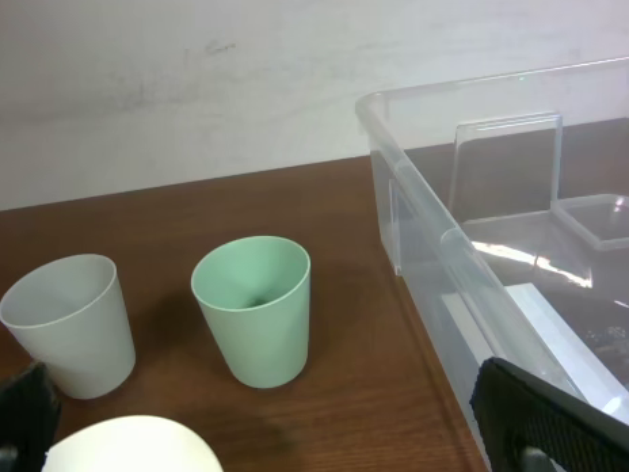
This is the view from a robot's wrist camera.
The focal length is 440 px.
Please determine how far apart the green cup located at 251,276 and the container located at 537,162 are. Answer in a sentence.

The green cup located at 251,276 and the container located at 537,162 sit about 0.293 meters from each other.

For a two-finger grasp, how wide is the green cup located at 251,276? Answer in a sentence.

The width of the green cup located at 251,276 is 0.065 meters.

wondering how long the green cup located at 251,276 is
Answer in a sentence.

The true length of the green cup located at 251,276, not its pixel size, is 0.101 meters.

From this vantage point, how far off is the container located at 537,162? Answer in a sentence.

In this image, the depth of the container located at 537,162 is roughly 0.409 meters.

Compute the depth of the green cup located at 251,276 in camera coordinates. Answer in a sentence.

The green cup located at 251,276 is at a depth of 0.325 meters.

